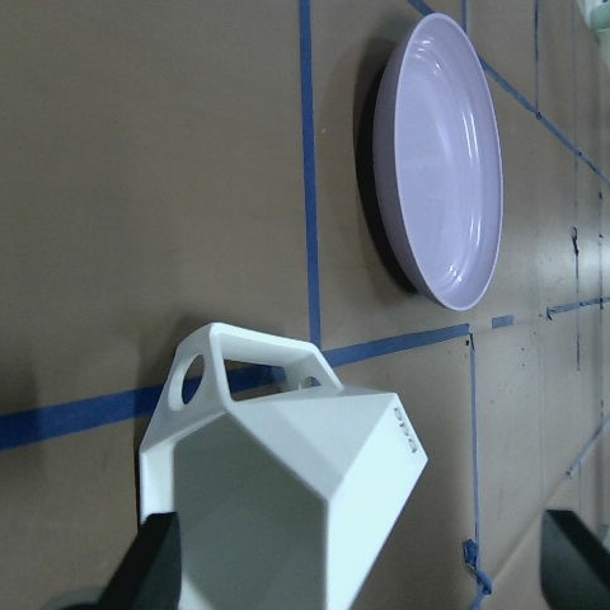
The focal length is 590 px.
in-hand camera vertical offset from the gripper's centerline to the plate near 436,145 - up by 146 millimeters
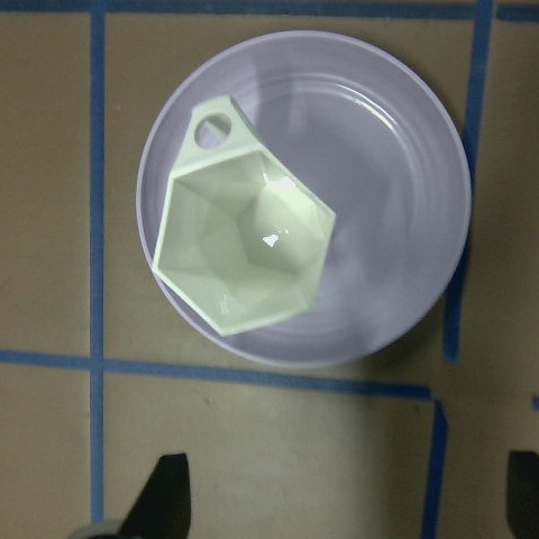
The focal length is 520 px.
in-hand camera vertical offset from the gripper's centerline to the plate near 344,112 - up by 137 millimeters
